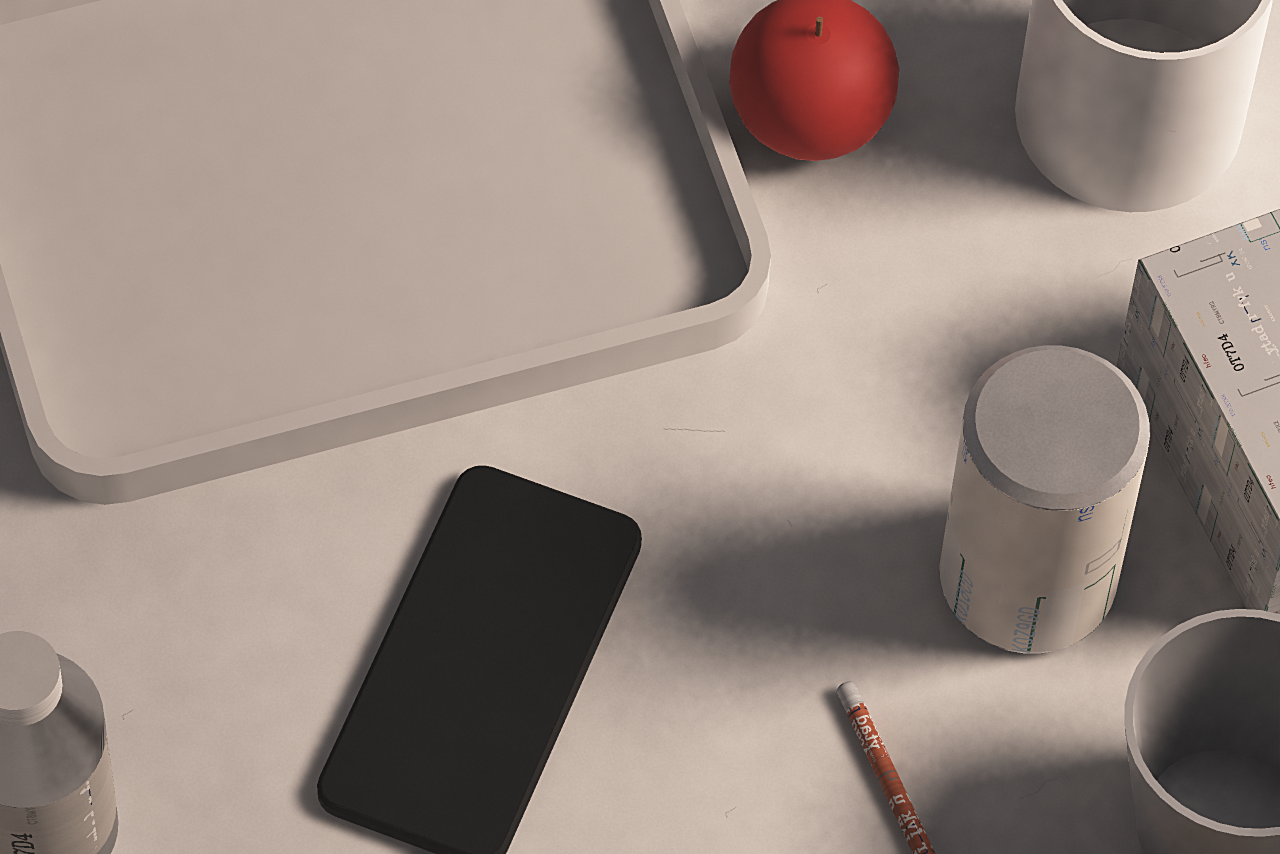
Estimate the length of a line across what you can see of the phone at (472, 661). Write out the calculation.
True size ≈ 7.4 cm
Edges: (389, 625), (571, 705)
Apparent size = √((571 - 389)² + (705 - 625)²) = 199 px
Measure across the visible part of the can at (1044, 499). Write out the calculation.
True size ≈ 6.5 cm
Edges: (952, 484), (1132, 514)
Apparent size = √((1132 - 952)² + (514 - 484)²) = 182 px
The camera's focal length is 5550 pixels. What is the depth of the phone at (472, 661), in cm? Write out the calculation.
Depth = focal length · true size / apparent size = 5550 · 7.4 / 199 = 206.4 cm
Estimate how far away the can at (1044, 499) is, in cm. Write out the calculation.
Depth = focal length · true size / apparent size = 5550 · 6.5 / 182 = 198.2 cm
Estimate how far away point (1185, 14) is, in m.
2.16
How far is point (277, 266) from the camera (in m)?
2.12
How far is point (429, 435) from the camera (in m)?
2.08
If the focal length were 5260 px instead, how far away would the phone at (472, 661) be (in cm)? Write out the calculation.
Depth = focal length · true size / apparent size = 5260 · 7.4 / 199 = 195.6 cm
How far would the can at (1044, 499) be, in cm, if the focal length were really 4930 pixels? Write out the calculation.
Depth = focal length · true size / apparent size = 4930 · 6.5 / 182 = 176.1 cm
